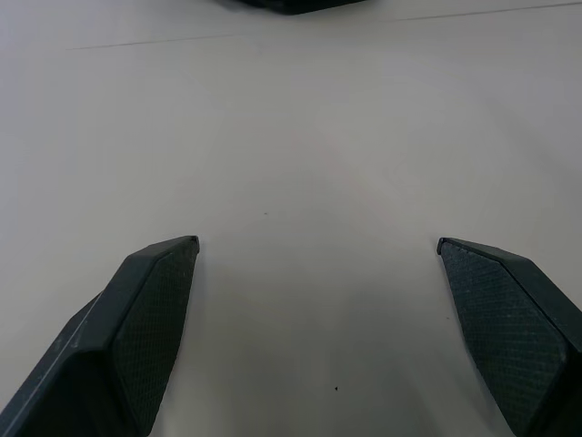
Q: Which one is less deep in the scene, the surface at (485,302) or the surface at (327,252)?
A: The surface at (485,302)
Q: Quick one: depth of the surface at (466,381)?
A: 86 mm
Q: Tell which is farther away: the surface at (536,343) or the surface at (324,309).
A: The surface at (324,309)
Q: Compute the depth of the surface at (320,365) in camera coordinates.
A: 88 mm
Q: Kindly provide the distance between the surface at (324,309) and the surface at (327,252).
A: 18 mm
